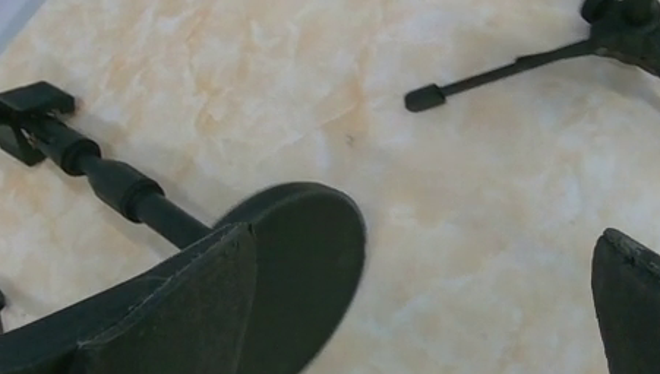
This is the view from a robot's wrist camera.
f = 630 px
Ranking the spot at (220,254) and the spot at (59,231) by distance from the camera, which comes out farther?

the spot at (59,231)

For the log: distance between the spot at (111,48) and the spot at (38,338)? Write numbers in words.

thirty-nine centimetres

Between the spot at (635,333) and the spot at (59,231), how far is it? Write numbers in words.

thirty-seven centimetres

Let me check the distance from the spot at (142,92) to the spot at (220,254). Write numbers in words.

thirty-two centimetres

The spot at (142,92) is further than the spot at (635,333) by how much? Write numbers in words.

thirty-one centimetres

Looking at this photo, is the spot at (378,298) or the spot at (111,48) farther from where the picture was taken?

the spot at (111,48)

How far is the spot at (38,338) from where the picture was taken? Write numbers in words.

nine centimetres

